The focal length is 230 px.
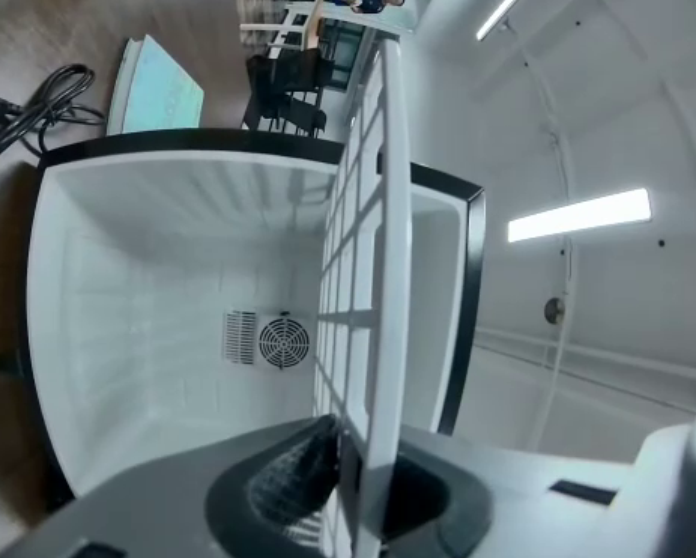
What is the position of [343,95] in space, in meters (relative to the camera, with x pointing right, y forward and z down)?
(-0.089, 4.457, -4.160)

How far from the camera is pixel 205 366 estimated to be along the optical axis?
0.32 meters

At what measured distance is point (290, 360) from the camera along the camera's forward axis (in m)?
0.35

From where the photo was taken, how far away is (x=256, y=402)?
32.8 cm

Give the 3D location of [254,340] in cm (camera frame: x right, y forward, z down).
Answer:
(-14.8, 33.4, 9.6)

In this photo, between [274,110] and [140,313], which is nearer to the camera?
[140,313]

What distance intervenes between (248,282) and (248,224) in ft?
0.31

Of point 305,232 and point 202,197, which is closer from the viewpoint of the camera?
point 202,197

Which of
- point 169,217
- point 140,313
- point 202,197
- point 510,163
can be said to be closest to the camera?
point 202,197

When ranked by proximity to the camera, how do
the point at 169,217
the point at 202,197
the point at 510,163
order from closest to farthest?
the point at 202,197 → the point at 169,217 → the point at 510,163

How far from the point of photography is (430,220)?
0.697 ft

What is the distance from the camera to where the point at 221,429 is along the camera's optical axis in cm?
30.8

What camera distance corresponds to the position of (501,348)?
2.34 m

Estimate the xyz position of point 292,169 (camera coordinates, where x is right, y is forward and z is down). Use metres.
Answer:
(-0.042, 0.164, -0.084)

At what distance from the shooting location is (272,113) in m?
2.15

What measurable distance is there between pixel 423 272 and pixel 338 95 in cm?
592.7

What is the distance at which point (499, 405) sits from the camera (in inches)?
84.92

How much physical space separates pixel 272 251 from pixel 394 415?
322 mm

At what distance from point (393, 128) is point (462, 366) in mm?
193

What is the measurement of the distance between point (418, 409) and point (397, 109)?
0.781ft

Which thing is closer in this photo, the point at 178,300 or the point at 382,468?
the point at 382,468

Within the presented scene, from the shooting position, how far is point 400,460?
0.07 metres

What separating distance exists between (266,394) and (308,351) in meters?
0.10
